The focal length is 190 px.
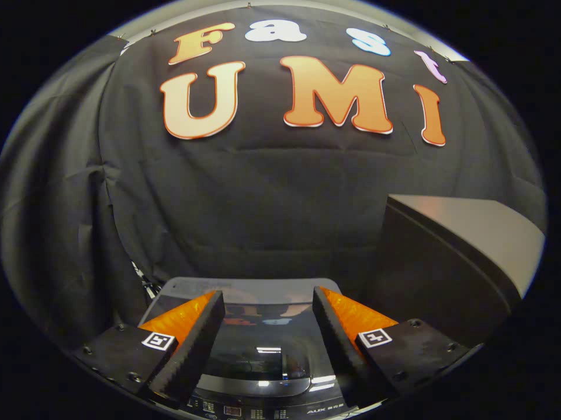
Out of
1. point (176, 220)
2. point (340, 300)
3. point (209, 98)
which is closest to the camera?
point (340, 300)

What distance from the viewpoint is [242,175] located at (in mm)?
571

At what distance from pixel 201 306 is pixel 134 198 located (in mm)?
702

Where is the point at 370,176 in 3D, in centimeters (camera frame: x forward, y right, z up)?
(55.9, 29.7, 12.7)

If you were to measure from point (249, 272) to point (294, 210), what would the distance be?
1.150ft

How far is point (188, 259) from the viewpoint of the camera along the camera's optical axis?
725 mm

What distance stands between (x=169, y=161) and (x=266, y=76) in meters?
0.466

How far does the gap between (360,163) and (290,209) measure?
0.287 metres

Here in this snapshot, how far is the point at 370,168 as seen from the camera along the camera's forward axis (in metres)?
0.549

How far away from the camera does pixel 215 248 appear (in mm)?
685

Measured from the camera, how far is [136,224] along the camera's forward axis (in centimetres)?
59.2

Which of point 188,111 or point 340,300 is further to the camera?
point 188,111

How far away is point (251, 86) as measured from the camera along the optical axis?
1.489 ft

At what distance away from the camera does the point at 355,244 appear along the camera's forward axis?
2.139 ft

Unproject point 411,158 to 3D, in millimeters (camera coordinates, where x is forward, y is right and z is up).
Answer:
(532, 478, 215)

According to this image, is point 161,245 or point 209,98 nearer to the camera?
point 209,98

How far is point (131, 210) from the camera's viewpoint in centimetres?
56.7

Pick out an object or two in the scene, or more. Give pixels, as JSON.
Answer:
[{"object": "small square black-and-white marker", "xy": [157, 340]}, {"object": "washing machine", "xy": [265, 362]}, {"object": "control strip", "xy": [252, 413]}]
